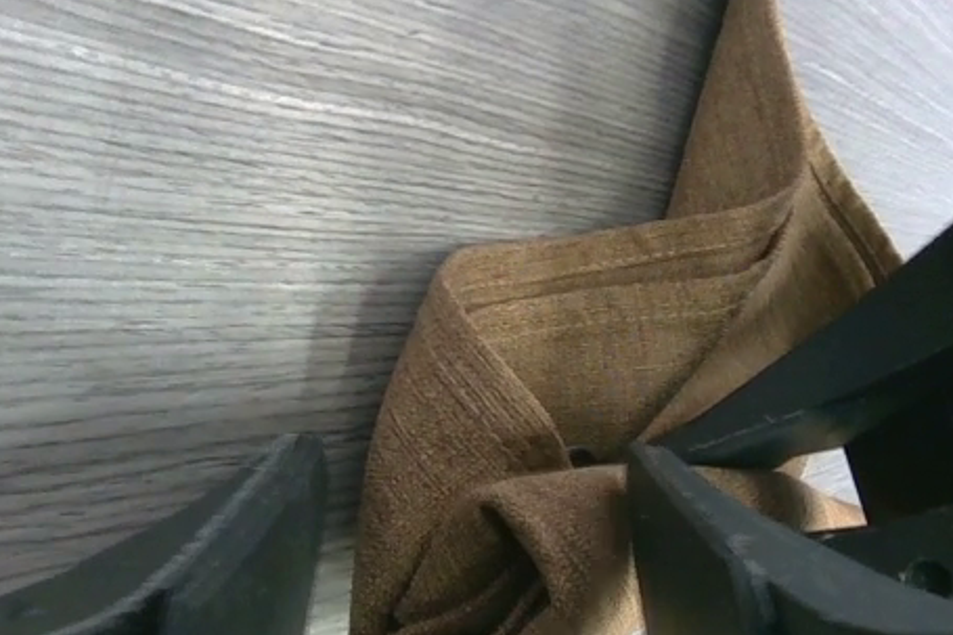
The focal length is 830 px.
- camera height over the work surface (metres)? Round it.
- 0.13 meters.
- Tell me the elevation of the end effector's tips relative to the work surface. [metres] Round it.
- 0.03 meters.
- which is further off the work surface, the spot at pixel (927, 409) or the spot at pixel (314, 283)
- The spot at pixel (927, 409).
